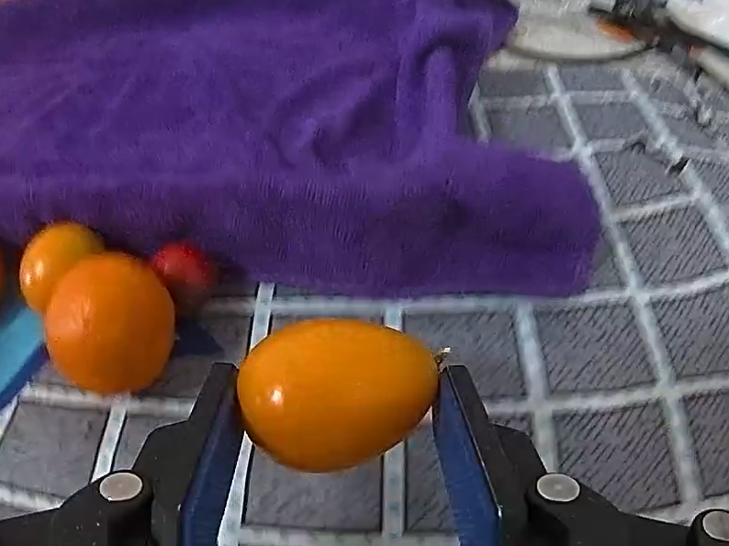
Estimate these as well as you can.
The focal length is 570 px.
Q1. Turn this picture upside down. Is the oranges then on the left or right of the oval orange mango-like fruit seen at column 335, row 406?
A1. right

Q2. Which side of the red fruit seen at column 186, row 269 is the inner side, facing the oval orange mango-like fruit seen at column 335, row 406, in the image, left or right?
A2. right

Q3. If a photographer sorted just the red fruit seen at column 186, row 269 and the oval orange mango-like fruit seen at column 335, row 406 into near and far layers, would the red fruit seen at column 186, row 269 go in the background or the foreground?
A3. the background

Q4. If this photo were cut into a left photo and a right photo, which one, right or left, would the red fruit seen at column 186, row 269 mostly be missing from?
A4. right

